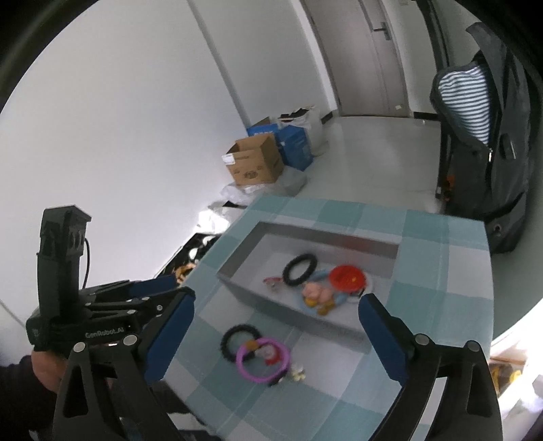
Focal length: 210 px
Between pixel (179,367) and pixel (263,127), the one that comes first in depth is pixel (179,367).
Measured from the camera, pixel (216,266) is 13.1 in away.
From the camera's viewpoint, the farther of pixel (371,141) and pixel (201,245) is pixel (371,141).
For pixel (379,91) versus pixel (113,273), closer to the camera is pixel (113,273).
